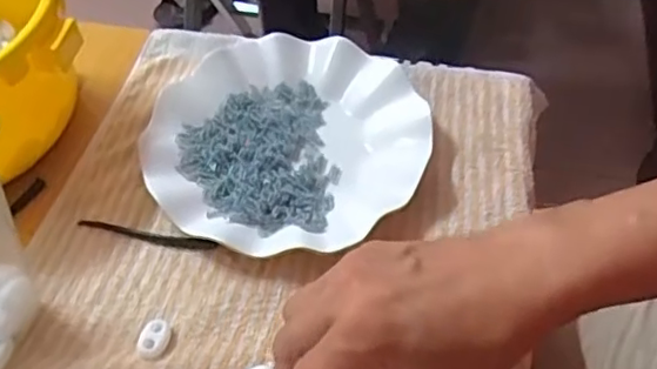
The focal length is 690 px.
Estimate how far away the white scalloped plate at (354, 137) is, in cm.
45.8
